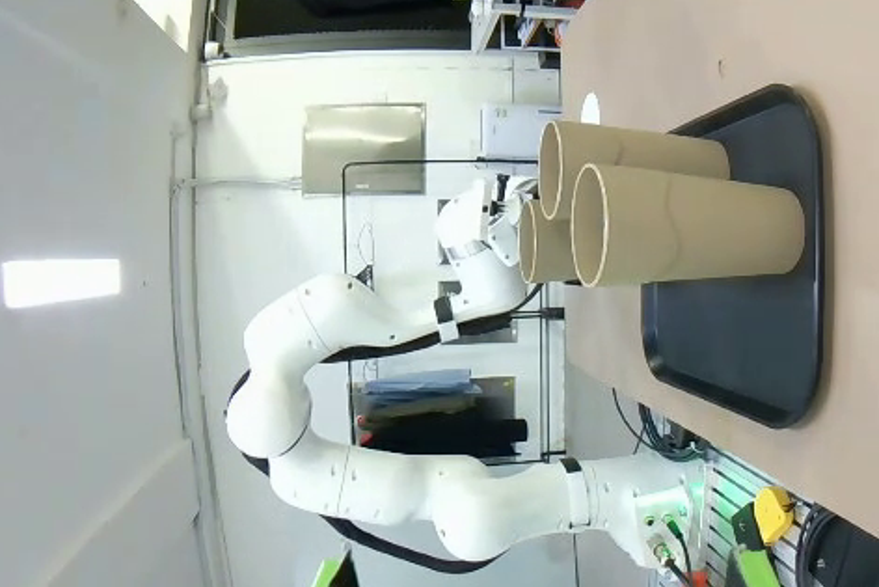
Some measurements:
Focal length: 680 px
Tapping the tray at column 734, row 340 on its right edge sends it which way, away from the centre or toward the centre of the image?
Toward the centre.
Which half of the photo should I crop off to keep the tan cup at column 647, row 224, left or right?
Left.
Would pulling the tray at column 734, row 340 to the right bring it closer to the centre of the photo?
No.
